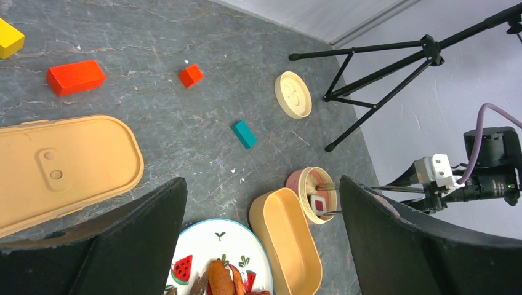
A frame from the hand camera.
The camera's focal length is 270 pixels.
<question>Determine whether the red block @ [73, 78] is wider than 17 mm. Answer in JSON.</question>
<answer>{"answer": true}</answer>
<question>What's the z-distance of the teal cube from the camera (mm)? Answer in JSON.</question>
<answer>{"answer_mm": 482}</answer>
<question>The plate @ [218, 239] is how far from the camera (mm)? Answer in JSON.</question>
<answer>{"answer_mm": 392}</answer>
